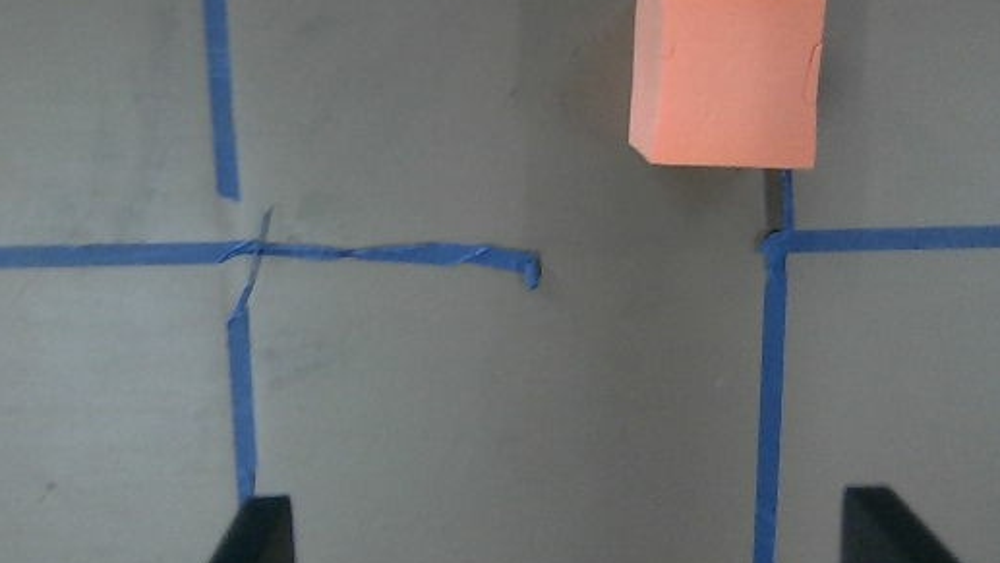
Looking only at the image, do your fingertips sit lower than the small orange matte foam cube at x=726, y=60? yes
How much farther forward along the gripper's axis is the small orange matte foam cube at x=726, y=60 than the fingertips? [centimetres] 17.0
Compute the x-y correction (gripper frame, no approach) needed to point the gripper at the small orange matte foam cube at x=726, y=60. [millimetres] right: 69, then up: 86
